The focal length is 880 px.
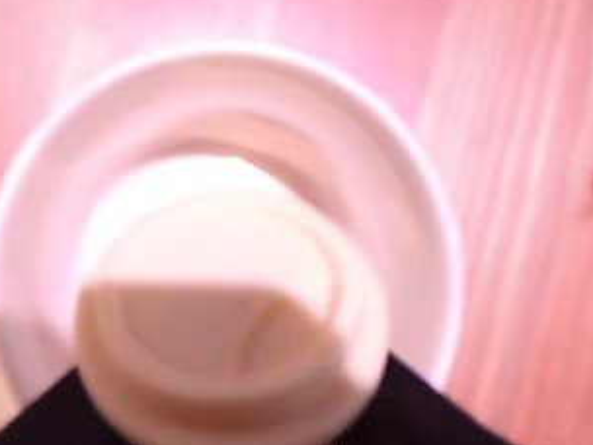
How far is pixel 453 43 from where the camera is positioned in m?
0.236

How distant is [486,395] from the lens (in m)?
0.237

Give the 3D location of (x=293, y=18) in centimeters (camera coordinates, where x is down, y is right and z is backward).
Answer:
(-5.4, -0.1, -23.1)

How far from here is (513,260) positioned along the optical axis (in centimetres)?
23.7

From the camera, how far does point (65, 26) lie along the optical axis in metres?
0.223

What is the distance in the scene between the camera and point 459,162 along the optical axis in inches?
9.28

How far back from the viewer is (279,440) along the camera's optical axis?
0.276ft

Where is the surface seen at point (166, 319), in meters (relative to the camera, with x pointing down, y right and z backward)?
(0.009, -0.013, -0.086)

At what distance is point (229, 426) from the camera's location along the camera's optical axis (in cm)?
8.3

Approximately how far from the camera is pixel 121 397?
8.5cm

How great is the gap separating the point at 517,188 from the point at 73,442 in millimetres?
169

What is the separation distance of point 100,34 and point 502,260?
120mm

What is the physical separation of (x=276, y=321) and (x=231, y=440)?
0.46 inches

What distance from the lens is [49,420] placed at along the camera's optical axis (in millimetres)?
97

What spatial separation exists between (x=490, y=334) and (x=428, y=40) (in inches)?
3.08

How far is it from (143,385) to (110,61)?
15.6 cm

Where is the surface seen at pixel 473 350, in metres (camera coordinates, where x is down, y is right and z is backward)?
(0.032, 0.045, -0.236)
